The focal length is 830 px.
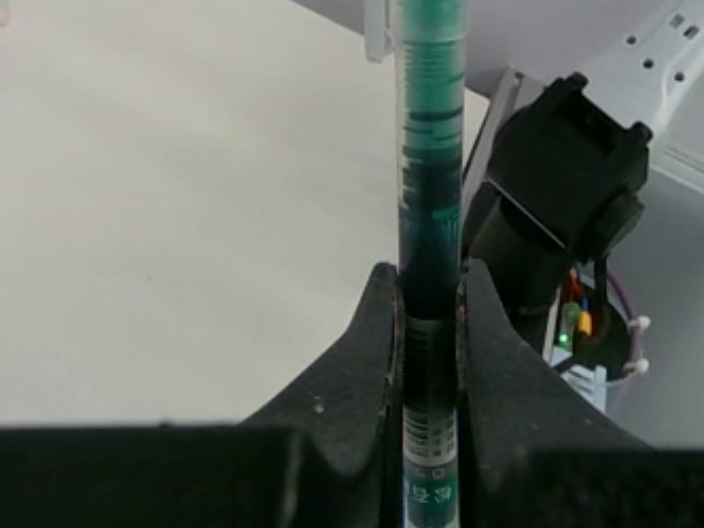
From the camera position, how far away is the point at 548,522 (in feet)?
0.108

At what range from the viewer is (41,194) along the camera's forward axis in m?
0.478

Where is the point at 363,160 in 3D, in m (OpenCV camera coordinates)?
(0.009, -0.075, 0.597)

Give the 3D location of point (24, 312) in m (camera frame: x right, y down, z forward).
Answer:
(-0.157, 0.022, 0.424)

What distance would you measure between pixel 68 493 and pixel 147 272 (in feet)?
1.443

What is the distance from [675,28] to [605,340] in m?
0.212

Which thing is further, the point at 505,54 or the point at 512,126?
the point at 505,54

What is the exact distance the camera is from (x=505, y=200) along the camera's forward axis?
480 mm

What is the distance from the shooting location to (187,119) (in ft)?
1.849

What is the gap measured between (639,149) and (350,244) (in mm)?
193

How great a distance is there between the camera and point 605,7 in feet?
2.336

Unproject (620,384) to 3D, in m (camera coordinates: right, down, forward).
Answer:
(0.173, 0.078, 0.529)

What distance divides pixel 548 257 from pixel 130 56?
0.324m

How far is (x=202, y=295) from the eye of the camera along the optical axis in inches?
18.37

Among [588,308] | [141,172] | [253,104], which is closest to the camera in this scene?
[141,172]

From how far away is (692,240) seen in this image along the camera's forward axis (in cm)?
67.8

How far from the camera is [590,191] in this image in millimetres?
431

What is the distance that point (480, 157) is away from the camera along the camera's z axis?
65.3cm

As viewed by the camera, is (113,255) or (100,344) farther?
(113,255)

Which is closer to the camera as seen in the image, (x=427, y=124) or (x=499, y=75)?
(x=427, y=124)

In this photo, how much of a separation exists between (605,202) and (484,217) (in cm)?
9.0

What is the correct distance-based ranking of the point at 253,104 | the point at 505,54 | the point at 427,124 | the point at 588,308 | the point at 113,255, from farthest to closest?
the point at 505,54 → the point at 253,104 → the point at 588,308 → the point at 113,255 → the point at 427,124

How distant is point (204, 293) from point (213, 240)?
4.1 centimetres
